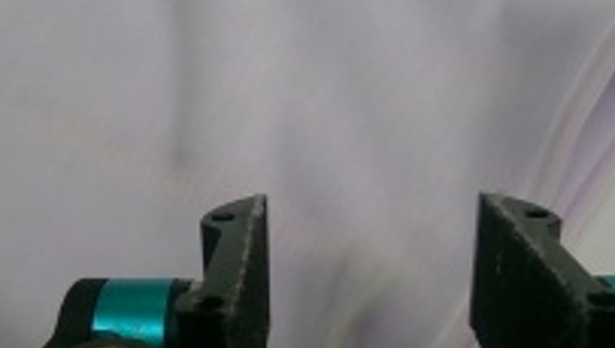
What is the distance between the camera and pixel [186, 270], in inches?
approximately 7 in
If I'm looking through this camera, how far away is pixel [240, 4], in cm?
approximately 22 cm
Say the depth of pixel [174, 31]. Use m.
approximately 0.22 m
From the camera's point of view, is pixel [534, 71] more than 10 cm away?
yep
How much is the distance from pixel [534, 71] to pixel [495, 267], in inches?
approximately 5 in
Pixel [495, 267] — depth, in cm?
approximately 10 cm
